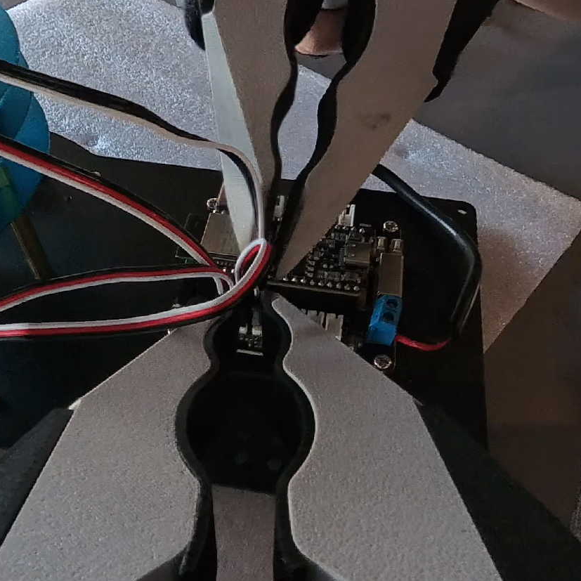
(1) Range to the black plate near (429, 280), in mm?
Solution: 204 mm.
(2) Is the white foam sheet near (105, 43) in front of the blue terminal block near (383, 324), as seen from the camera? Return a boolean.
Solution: False
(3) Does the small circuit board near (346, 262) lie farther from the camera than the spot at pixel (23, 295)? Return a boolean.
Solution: True
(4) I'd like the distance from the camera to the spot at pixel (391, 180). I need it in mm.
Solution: 234 mm.
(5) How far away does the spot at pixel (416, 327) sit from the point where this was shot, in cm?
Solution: 18.4 cm.
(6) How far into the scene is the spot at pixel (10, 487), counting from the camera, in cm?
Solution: 7.6 cm.
